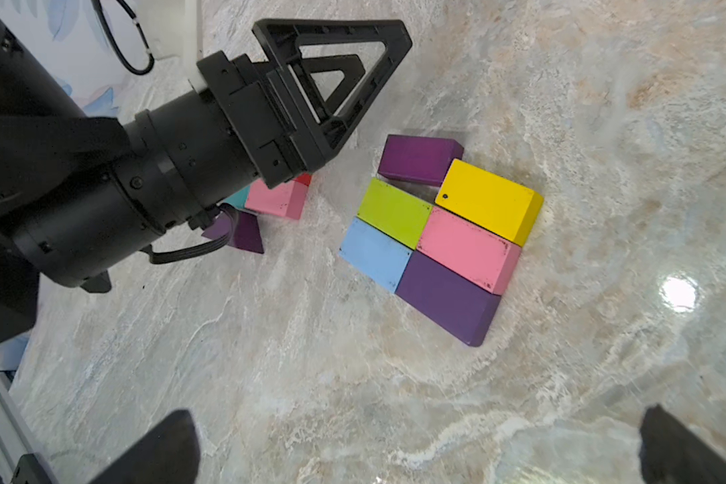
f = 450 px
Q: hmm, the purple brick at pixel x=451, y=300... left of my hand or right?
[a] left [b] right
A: [b]
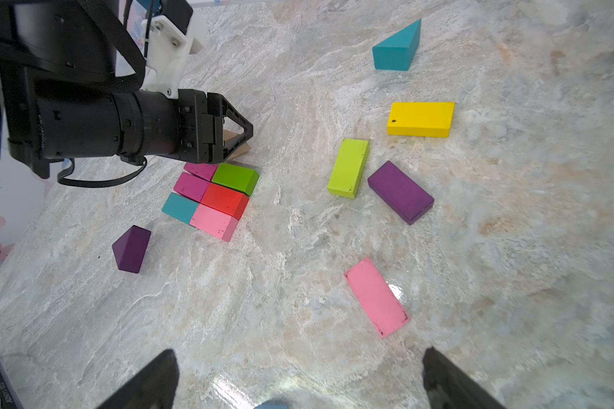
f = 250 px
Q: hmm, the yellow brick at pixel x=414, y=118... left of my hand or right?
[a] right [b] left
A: [a]
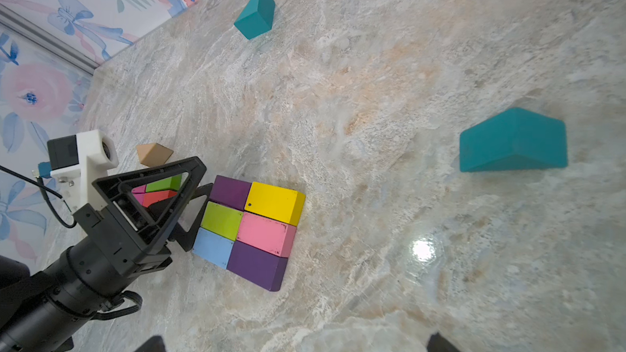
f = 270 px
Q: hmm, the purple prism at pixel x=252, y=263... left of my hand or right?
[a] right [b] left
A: [b]
